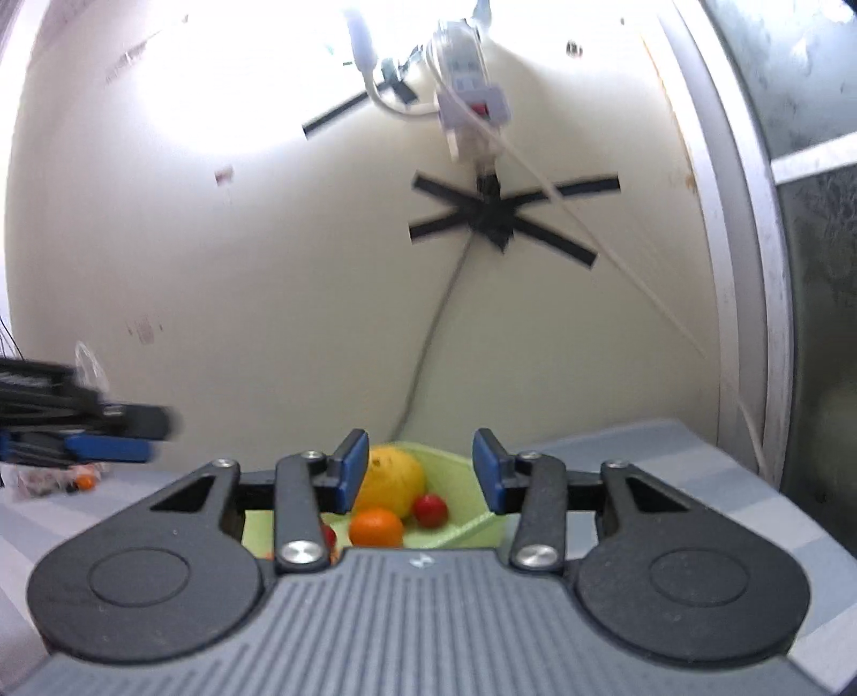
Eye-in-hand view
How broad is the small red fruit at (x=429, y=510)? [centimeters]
approx. 2.7 centimeters
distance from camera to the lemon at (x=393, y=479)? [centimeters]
approx. 28.3 centimeters
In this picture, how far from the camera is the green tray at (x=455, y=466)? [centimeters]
approx. 28.5 centimeters
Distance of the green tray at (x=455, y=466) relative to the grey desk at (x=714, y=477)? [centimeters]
approx. 21.1 centimeters
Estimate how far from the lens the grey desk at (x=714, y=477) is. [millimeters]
approx. 236 millimeters
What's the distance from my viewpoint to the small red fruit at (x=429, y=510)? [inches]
approx. 10.9 inches
